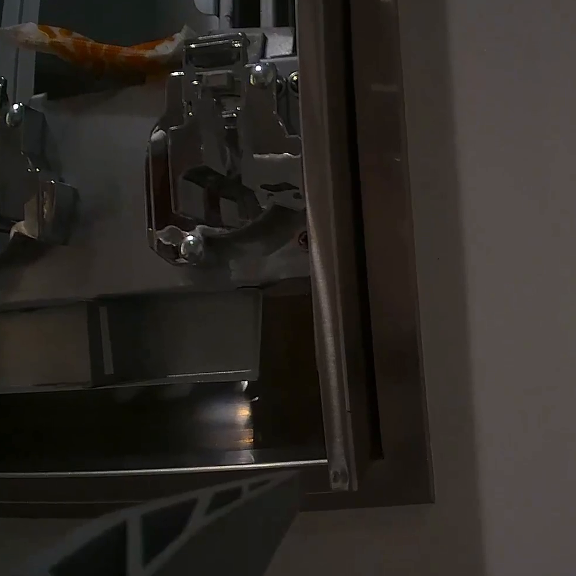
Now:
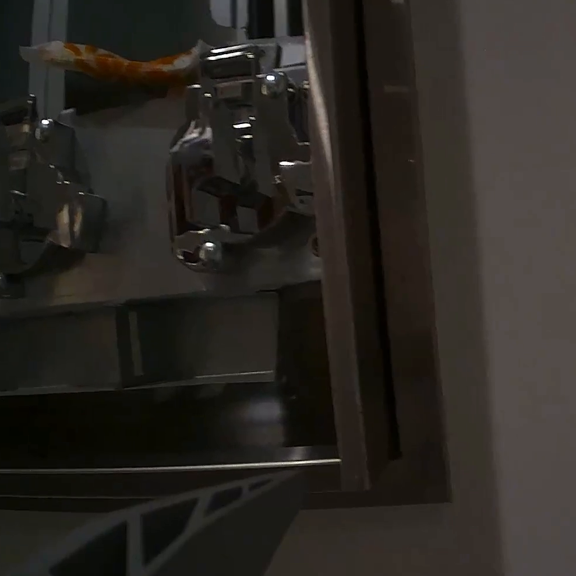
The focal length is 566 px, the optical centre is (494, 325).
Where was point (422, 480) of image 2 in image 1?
[403, 480]
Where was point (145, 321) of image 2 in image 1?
[116, 317]
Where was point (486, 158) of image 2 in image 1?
[471, 158]
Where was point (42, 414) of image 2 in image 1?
[5, 415]
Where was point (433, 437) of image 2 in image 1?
[416, 438]
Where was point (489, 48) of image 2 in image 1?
[476, 48]
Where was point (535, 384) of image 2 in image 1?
[517, 384]
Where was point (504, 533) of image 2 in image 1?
[485, 534]
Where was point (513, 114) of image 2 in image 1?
[499, 115]
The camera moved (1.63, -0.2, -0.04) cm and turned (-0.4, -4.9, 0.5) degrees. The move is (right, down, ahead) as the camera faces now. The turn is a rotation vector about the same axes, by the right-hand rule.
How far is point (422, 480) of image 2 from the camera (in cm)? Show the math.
Match in image 1: (403, 480)
Lens distortion: small
With the camera's turn undone = (403, 480) rotated by (0.4, 4.9, -0.5) degrees = (454, 475)
Shift in x = 454 − 422 = 32 px
Pixels from centre = 454 − 494 = -40 px
Depth = (focal length × move right − pixels from centre × move ahead) / shift = (566 × 1.63 − (-40) × (-0.04)) / 32 = (922.58 − 1.6) / 32 = 920.98 / 32 = 28.8 cm
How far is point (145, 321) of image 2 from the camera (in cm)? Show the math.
Match in image 1: (116, 317)
Lens distortion: too large to triangulate
Depth by eye ≈ 26.4 cm
